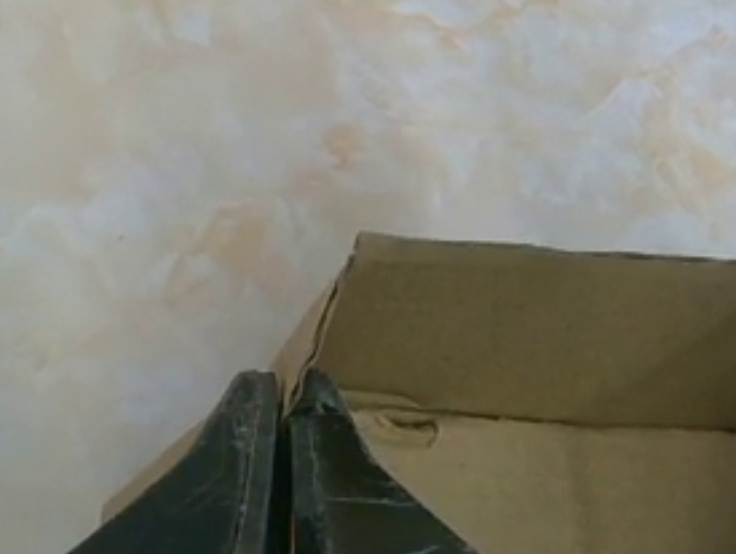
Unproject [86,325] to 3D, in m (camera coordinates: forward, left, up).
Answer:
(0.248, 0.068, -0.012)

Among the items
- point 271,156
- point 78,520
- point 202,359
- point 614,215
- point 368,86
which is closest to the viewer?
point 78,520

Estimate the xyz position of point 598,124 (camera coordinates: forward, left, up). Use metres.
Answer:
(0.353, -0.075, 0.051)

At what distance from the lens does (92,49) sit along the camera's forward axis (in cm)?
27.7

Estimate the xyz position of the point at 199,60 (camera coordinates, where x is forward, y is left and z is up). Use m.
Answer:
(0.291, 0.048, 0.061)

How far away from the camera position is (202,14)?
29.8cm

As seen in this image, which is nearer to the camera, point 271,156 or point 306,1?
point 271,156

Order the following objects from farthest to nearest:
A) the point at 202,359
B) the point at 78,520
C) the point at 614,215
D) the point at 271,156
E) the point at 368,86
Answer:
the point at 614,215, the point at 368,86, the point at 271,156, the point at 202,359, the point at 78,520

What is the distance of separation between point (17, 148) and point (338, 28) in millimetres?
110

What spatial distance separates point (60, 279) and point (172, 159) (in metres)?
0.047

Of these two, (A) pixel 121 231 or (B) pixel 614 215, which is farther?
(B) pixel 614 215

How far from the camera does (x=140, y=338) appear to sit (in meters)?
0.253

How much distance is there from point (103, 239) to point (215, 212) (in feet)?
0.105

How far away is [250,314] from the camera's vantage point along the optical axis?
269 mm

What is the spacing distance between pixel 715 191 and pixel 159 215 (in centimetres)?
19.9

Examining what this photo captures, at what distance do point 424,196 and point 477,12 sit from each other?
78mm

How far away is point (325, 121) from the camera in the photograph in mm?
303

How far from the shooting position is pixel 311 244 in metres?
0.285

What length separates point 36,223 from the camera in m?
0.251

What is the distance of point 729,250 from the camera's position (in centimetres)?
35.8

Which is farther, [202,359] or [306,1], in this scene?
[306,1]

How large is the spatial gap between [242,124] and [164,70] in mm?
26

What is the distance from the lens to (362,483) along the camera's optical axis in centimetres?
10.2
